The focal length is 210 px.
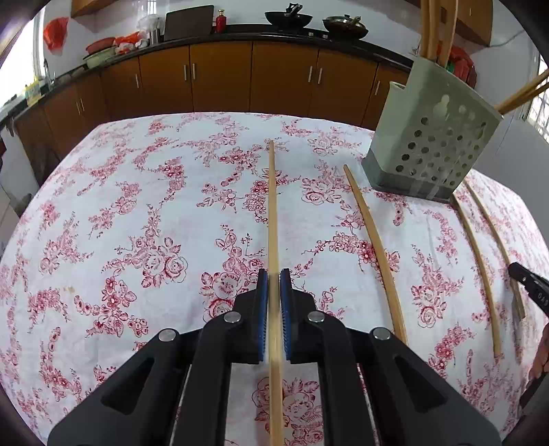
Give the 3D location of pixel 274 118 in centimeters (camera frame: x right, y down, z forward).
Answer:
(0.1, -14.6, 27.2)

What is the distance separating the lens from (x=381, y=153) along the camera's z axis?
186 mm

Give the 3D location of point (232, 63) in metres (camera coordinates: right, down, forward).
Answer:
(-0.241, -0.929, 0.964)

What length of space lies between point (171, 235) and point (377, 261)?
0.155m

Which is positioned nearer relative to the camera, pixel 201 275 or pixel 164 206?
pixel 201 275

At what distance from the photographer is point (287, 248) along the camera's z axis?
14.7 centimetres

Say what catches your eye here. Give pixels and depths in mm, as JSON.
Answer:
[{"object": "bamboo chopstick", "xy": [272, 205], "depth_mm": 168}, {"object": "table", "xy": [137, 205], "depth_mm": 158}, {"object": "pale green perforated utensil holder", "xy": [432, 137], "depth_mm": 143}]

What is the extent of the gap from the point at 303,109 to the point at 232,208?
1273 millimetres

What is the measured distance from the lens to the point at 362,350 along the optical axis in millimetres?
67

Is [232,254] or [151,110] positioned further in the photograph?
[151,110]

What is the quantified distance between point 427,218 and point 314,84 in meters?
1.213

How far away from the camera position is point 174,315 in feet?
0.356

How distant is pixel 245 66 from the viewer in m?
0.982

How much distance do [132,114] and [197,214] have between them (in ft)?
5.237

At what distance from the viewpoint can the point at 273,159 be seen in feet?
0.694

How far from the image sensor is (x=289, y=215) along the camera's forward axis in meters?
0.166

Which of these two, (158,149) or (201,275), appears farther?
(158,149)

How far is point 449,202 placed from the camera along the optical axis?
0.677 ft
